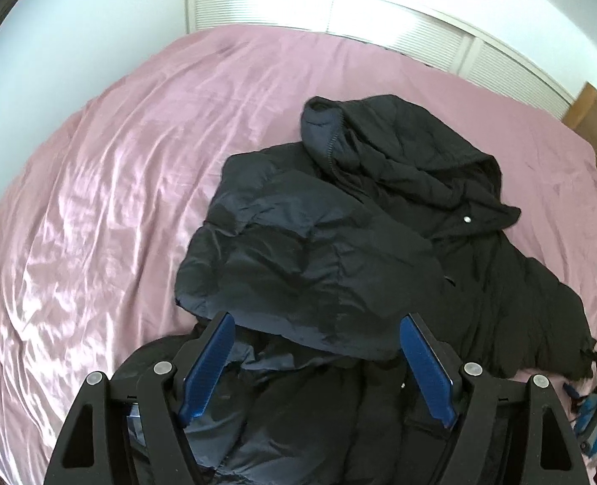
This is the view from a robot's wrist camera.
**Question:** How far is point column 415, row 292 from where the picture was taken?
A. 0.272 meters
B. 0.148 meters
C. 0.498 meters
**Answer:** A.

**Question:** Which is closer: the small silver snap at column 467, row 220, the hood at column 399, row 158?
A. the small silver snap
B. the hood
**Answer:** A.

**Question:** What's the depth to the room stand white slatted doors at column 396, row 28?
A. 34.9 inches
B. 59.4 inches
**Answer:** A.

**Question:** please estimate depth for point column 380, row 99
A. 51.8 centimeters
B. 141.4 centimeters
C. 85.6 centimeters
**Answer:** A.

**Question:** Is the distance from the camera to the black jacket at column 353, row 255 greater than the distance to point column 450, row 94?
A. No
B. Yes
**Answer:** A.

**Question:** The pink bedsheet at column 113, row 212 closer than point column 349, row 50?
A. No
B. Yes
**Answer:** B.

